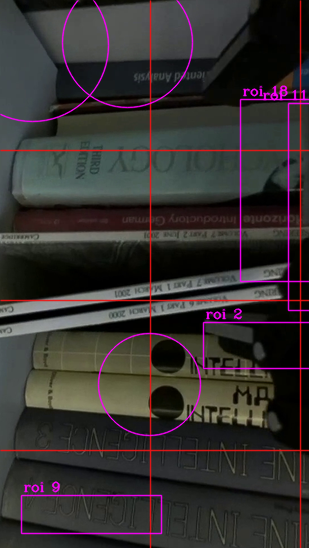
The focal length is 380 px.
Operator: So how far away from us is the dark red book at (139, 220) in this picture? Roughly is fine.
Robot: About 23 cm
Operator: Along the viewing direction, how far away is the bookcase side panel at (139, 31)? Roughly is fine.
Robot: About 24 cm
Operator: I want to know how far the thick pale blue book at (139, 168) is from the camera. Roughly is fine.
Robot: About 22 cm
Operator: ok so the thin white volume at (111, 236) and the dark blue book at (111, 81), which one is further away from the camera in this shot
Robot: The dark blue book
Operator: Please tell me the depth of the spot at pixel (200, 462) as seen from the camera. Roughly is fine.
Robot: About 24 cm
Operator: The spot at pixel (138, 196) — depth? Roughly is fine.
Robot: About 22 cm
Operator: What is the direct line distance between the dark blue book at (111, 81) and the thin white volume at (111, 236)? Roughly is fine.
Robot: About 13 cm
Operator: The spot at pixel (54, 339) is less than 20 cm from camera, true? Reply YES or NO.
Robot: NO
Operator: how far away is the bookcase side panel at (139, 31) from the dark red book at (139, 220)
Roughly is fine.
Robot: About 12 cm
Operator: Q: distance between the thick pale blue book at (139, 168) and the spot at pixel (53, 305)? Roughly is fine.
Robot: About 9 cm
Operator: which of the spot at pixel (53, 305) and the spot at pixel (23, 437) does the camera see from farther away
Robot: The spot at pixel (23, 437)
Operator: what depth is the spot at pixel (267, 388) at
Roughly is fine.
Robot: About 24 cm
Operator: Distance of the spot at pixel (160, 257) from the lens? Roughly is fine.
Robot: About 22 cm
